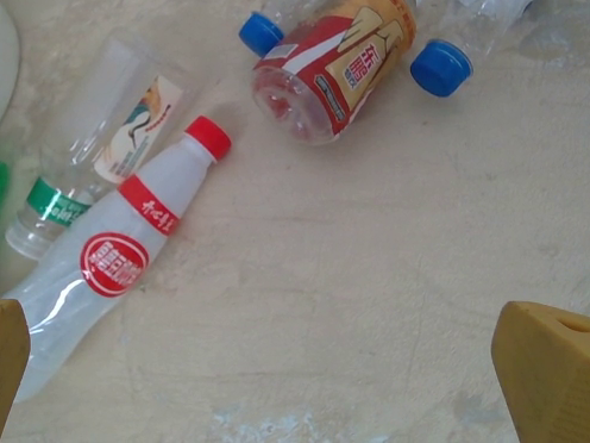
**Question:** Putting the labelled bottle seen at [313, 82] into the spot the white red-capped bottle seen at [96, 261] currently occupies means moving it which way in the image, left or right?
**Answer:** left

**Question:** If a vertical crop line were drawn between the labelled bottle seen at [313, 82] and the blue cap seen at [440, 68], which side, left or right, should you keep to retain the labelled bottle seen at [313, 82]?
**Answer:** left

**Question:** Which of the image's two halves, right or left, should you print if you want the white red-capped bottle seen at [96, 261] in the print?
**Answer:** left

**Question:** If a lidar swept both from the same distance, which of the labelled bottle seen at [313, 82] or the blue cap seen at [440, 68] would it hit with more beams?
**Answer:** the labelled bottle

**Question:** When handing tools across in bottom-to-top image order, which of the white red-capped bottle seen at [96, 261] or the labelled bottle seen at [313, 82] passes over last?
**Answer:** the labelled bottle

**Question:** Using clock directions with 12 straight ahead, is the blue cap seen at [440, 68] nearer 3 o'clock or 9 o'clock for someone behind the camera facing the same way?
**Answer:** 3 o'clock

